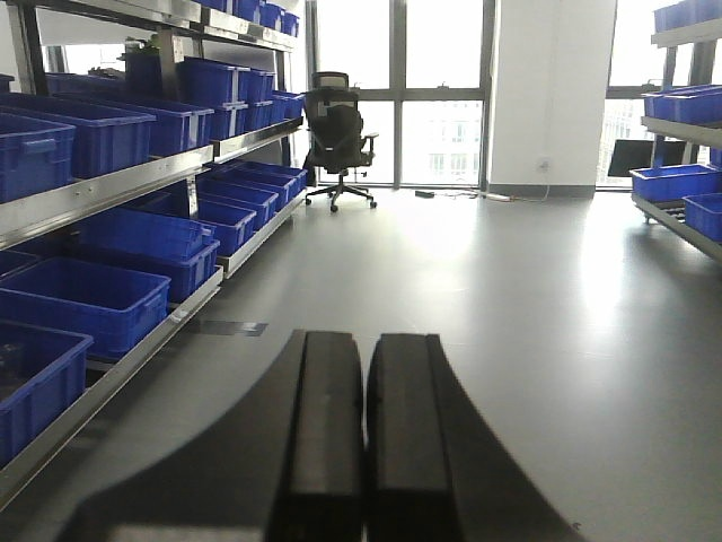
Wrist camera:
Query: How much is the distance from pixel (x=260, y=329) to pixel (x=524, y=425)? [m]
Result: 1.13 meters.
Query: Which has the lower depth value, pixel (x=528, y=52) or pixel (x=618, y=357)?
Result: Pixel (x=618, y=357).
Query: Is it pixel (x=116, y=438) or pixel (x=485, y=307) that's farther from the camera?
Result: Pixel (x=485, y=307).
